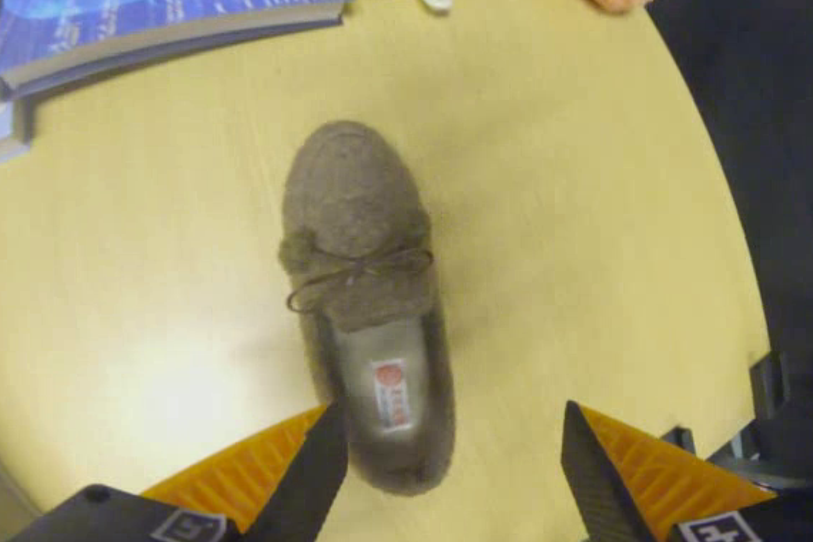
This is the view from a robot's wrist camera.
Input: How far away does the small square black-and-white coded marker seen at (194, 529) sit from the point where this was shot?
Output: roughly 5.9 cm
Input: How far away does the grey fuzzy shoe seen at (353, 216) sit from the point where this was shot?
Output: roughly 22.8 cm
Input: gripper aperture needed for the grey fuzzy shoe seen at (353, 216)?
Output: roughly 6.7 cm
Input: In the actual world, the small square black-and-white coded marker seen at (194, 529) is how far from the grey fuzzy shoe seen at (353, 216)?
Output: roughly 18.6 cm
